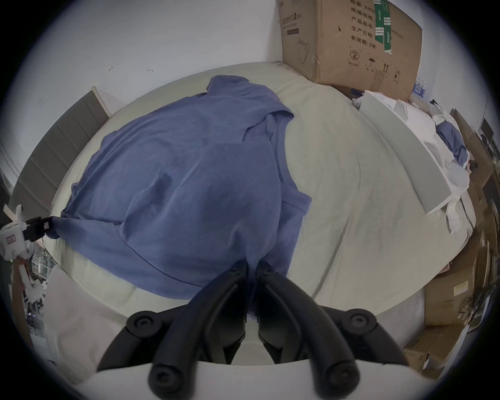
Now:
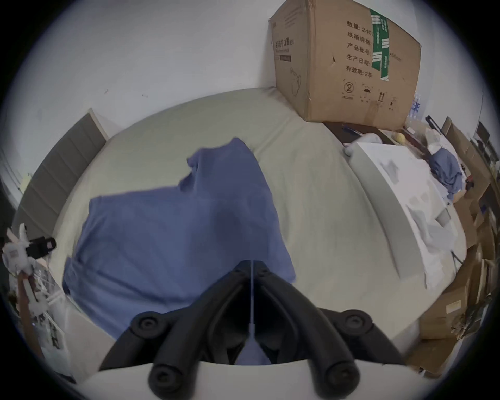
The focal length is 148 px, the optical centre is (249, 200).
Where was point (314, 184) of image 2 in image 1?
[328, 119]
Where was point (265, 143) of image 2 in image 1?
[276, 91]
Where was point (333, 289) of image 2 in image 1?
[368, 208]
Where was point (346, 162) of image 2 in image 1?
[356, 110]
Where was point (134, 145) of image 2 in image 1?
[139, 109]
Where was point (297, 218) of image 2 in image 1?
[316, 140]
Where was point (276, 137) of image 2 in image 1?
[286, 88]
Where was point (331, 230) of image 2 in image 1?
[353, 153]
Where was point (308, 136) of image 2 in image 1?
[318, 90]
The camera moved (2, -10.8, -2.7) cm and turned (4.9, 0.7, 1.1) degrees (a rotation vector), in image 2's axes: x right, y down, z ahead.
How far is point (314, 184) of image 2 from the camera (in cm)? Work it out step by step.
Match in image 1: (328, 119)
Lens distortion: too large to triangulate
Depth by eye ≈ 27.6 cm
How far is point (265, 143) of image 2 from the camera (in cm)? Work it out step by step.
Match in image 1: (276, 91)
Lens distortion: too large to triangulate
Depth by eye ≈ 37.0 cm
